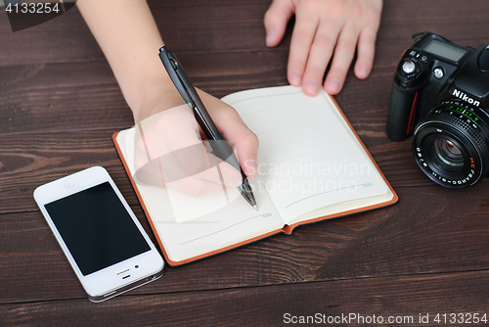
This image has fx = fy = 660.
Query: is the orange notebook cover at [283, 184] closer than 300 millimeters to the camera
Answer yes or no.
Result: no
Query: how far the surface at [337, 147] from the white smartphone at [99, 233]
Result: 196 millimeters
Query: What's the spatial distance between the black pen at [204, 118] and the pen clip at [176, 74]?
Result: 37 millimeters
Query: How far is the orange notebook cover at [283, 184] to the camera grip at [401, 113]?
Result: 113 millimeters
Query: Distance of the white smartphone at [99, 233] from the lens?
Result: 481 millimeters
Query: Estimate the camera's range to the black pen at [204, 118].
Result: 464 millimeters
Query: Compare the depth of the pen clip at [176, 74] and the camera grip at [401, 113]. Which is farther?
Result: the camera grip
